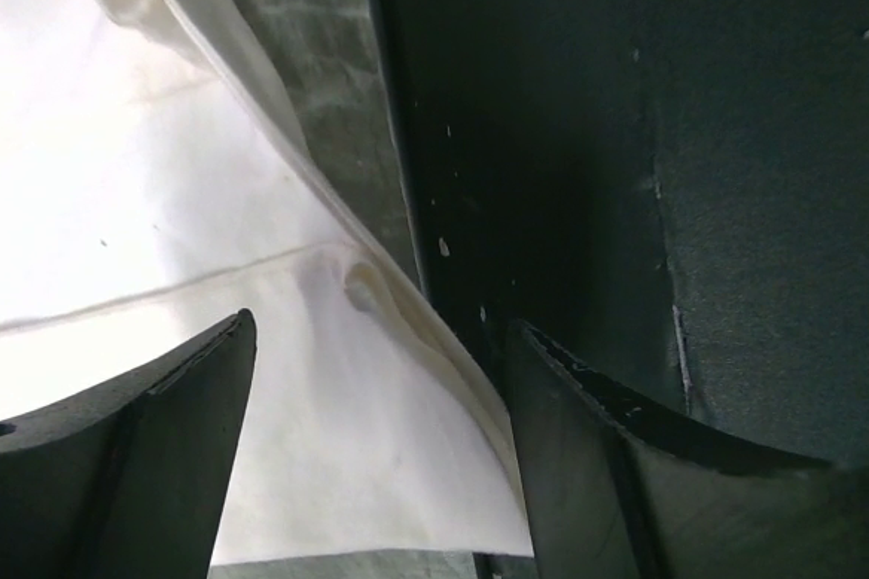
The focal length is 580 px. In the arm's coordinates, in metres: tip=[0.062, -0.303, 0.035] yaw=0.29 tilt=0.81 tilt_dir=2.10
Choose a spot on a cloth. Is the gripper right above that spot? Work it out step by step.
Cloth: pixel (127, 194)
Going straight down, the gripper lands at: (398, 315)
Offset right in the picture ~ -0.094 m
Offset up in the picture ~ 0.034 m
Picture right, in the arm's axes = (cos(yaw), sin(yaw)) = (cos(0.29), sin(0.29)) = (0.958, 0.286)
Picture up, in the arm's axes = (-sin(yaw), cos(yaw)) = (-0.286, 0.958)
Move = offset right * picture right + offset up * picture up = -0.094 * (0.958, 0.286) + 0.034 * (-0.286, 0.958) = (-0.100, 0.006) m
Goal = tip + move = (0.062, -0.303) + (-0.100, 0.006) = (-0.038, -0.297) m
Distance to move = sqrt((-0.100)**2 + 0.006**2) = 0.100 m
Lined up (within 0.02 m)? 0.100 >= 0.02, so no
